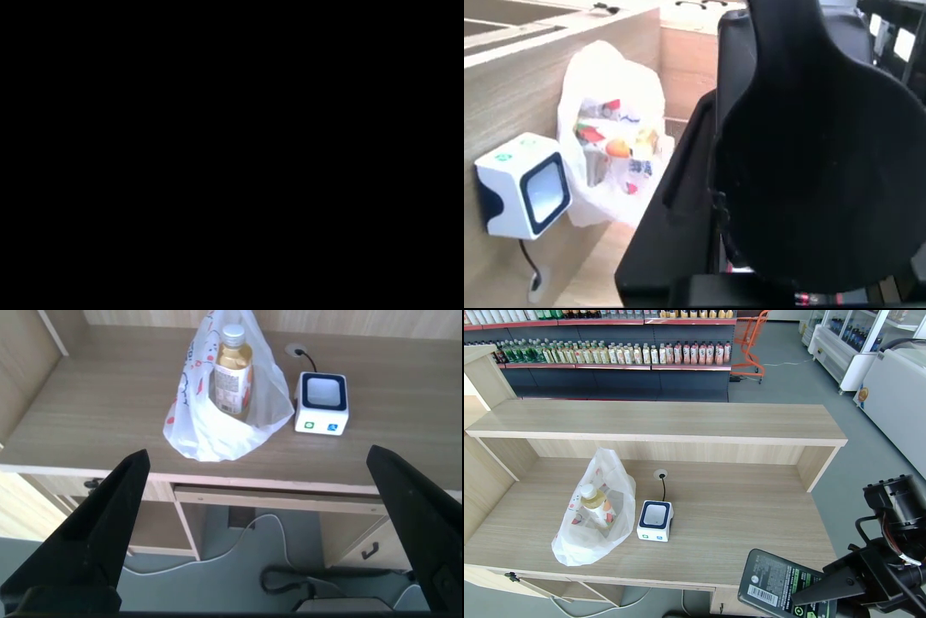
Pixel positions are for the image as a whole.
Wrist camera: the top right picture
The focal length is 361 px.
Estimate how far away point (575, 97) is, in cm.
53.0
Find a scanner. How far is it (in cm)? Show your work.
Position in the image: (524, 198)
Endpoints: (514, 137), (531, 238)
Apparent size = √((531 − 514)² + (238 − 137)²) = 102 px
Real size ≈ 13.4 cm
Depth = focal length × real size / apparent size = 361 × 13.4 / 102 = 47.4 cm
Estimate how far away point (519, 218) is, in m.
0.442
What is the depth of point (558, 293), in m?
0.668
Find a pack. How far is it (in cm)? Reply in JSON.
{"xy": [617, 146], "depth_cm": 61.2}
